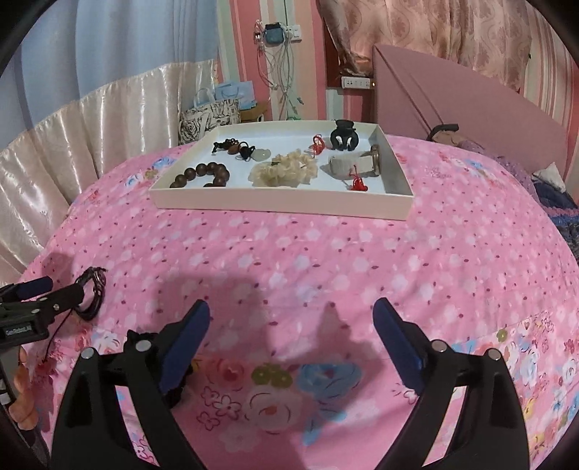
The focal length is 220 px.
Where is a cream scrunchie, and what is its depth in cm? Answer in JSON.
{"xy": [286, 170], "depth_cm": 27.1}
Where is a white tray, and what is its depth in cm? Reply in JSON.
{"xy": [282, 204], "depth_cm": 24.4}
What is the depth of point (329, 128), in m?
0.390
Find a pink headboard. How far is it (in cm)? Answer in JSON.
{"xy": [452, 109], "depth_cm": 78.5}
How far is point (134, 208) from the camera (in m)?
0.286
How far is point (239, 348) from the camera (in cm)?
14.4
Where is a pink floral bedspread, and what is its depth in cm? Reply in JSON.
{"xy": [307, 260], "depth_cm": 20.0}
